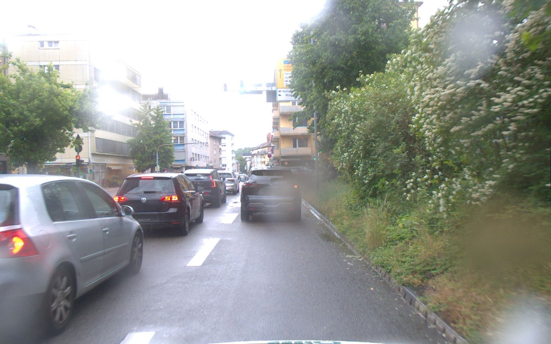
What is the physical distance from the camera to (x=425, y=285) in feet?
18.9

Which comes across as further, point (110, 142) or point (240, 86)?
point (110, 142)

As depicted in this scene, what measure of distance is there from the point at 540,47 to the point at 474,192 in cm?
252

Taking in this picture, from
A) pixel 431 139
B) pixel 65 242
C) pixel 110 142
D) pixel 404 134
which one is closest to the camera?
pixel 65 242

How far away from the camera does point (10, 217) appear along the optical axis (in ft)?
12.6

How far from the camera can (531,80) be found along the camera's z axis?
4.88m

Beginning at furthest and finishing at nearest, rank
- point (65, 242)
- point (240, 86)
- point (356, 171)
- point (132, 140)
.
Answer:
point (132, 140), point (240, 86), point (356, 171), point (65, 242)

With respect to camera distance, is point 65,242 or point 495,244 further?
point 495,244

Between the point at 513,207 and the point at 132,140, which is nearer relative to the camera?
the point at 513,207

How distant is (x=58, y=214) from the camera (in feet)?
13.2

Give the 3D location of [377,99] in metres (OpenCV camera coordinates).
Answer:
(2.05, -1.41, 9.78)

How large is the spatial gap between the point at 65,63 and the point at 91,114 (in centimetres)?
3729

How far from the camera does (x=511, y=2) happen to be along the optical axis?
9.33ft

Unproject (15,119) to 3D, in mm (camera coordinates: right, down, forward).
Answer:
(-15490, -2746, 27127)

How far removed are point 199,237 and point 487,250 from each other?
691cm

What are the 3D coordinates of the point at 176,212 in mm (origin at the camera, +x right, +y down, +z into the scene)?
(-2346, 926, 10465)

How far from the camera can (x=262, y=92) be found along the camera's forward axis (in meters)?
34.1

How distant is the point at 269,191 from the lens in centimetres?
1309

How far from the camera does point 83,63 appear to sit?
6028cm

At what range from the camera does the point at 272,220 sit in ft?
44.2

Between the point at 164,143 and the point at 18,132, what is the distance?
45.3 metres

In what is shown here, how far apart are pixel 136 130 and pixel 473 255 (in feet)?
243

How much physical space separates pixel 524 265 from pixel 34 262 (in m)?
4.38
